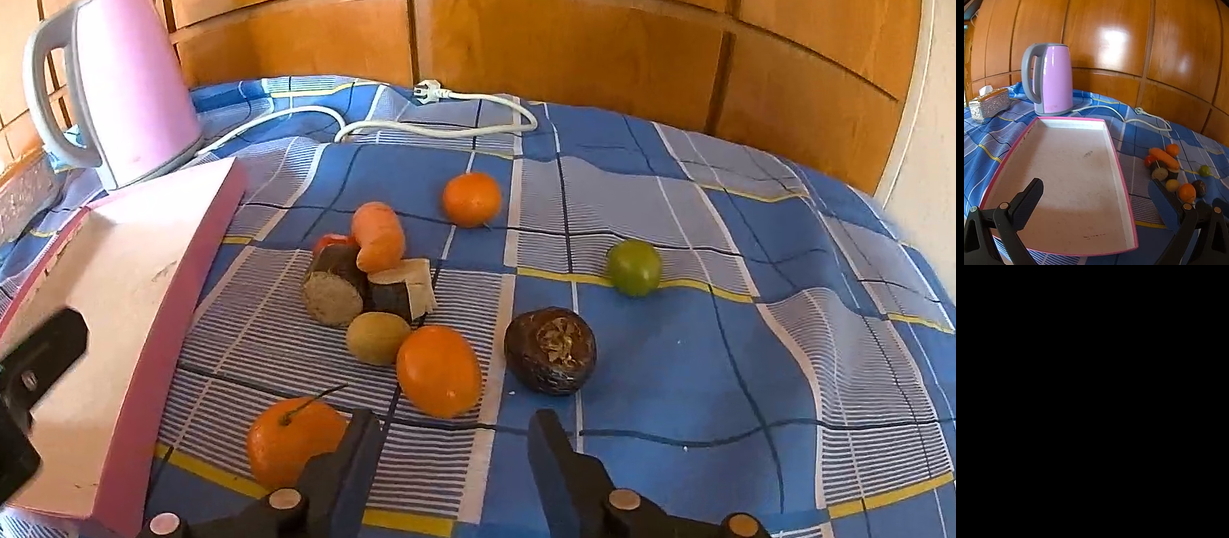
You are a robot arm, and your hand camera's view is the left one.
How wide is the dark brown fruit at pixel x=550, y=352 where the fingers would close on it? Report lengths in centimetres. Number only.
4.1
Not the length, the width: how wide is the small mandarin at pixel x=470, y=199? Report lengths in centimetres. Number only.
3.9
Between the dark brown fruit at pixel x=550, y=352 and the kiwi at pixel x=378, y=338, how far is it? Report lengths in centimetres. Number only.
7.5
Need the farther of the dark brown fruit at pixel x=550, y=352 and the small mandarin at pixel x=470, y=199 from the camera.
small mandarin
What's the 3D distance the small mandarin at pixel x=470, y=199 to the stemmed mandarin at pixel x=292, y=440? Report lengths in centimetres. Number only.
18.4
